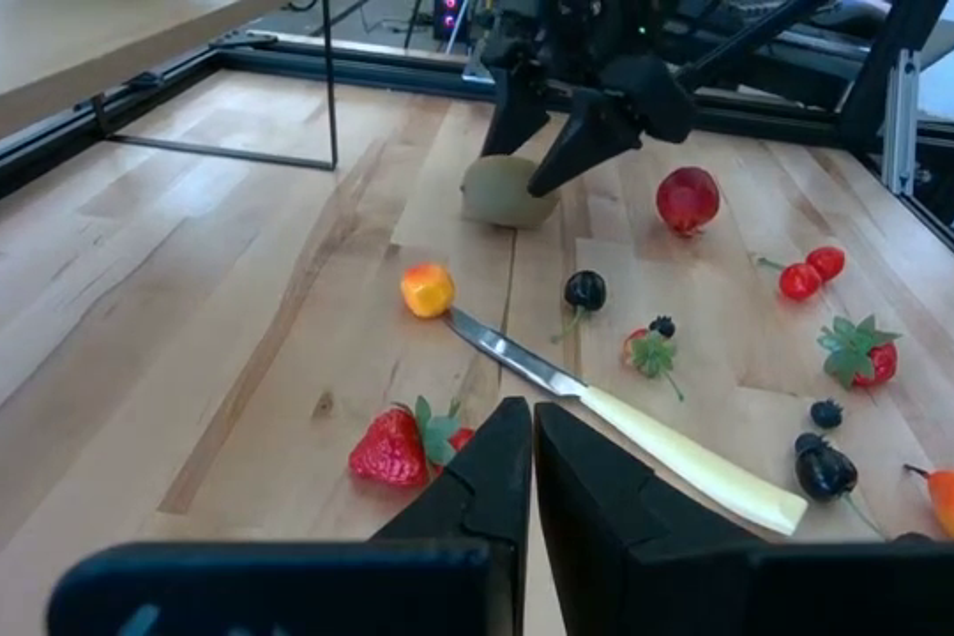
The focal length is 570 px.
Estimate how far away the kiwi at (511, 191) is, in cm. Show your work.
Actual size ≈ 7.1 cm
Edges: (462, 184), (558, 199)
Apparent size = √((558 − 462)² + (199 − 184)²) = 97 px
Distance = focal length × actual size / apparent size = 570 × 7.1 / 97 = 41.7 cm
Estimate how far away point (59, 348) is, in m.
0.29
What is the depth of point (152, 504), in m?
0.23
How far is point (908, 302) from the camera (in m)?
0.40
